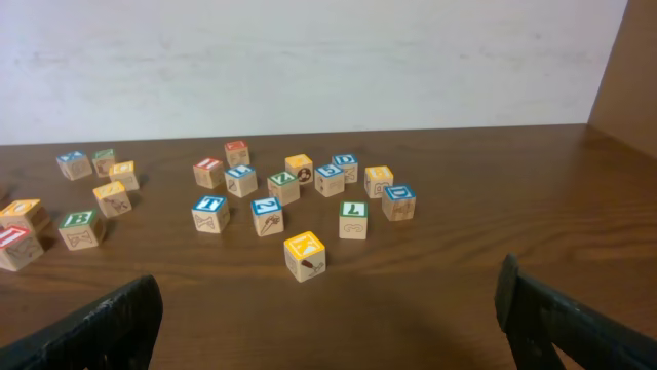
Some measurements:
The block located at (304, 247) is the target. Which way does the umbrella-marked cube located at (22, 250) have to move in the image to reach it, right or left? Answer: right
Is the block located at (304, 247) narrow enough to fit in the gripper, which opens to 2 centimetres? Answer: nope
